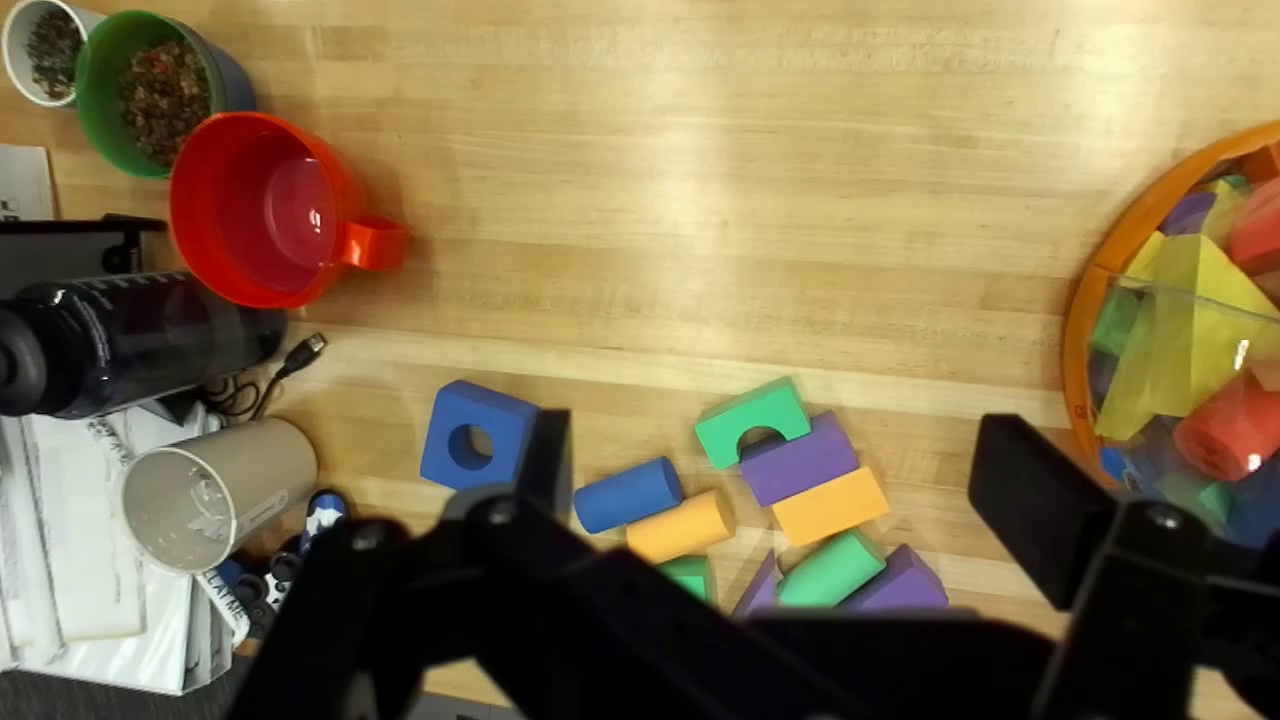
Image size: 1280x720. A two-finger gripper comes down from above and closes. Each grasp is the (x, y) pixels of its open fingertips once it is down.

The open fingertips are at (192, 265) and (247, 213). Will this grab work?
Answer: No

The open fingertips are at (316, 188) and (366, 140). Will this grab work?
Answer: Yes

